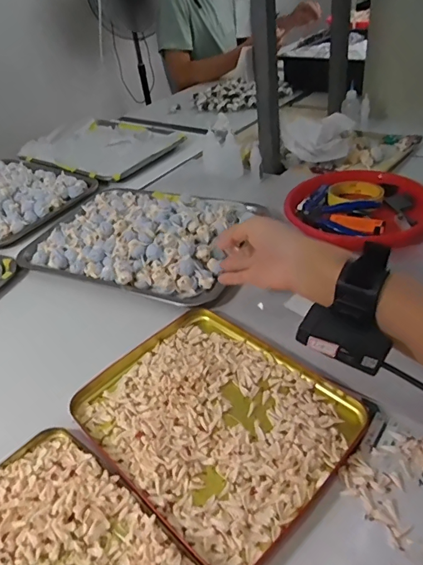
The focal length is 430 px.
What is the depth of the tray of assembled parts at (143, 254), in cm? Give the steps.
Edge pixels: (17, 257), (225, 287)
True size parallel to the image plane ≈ 33.4 cm
Apparent size = √((225 − 17)² + (287 − 257)²) = 210 px
Depth = focal length × true size ÷ apparent size = 430 × 33.4 ÷ 210 = 68.4 cm
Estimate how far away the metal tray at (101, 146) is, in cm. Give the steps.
Edge pixels: (18, 156), (183, 136)
True size parallel to the image plane ≈ 39.7 cm
Apparent size = √((183 − 18)² + (156 − 136)²) = 166 px
Depth = focal length × true size ÷ apparent size = 430 × 39.7 ÷ 166 = 102.8 cm
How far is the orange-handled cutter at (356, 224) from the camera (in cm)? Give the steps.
Edge pixels: (329, 220), (383, 227)
True size parallel to the image plane ≈ 8.1 cm
Apparent size = √((383 − 329)² + (227 − 220)²) = 54 px
Depth = focal length × true size ÷ apparent size = 430 × 8.1 ÷ 54 = 64.5 cm
